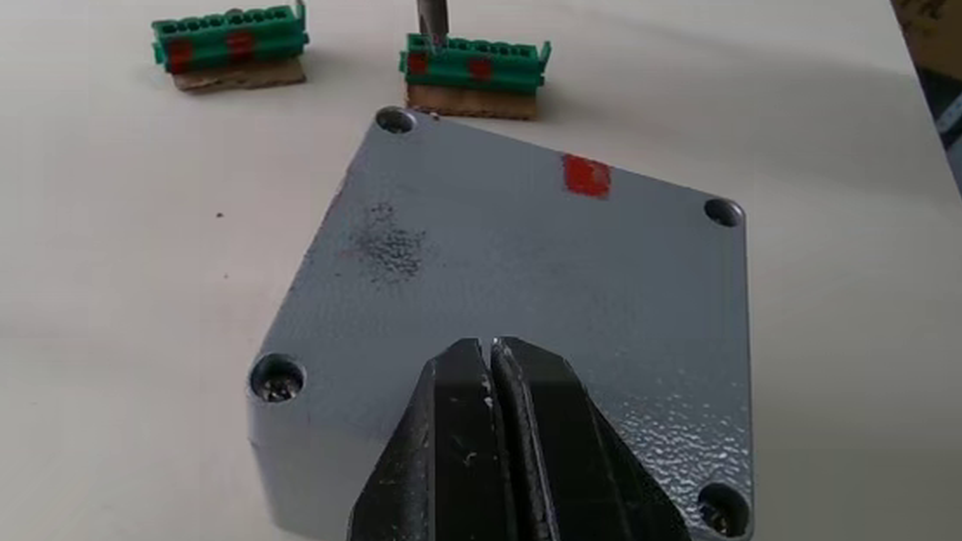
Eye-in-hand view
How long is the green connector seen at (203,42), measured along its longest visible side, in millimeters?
My estimate is 48 mm.

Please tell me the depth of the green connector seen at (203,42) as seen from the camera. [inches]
8 in or so.

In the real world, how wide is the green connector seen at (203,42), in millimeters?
I'd put it at 16 mm.

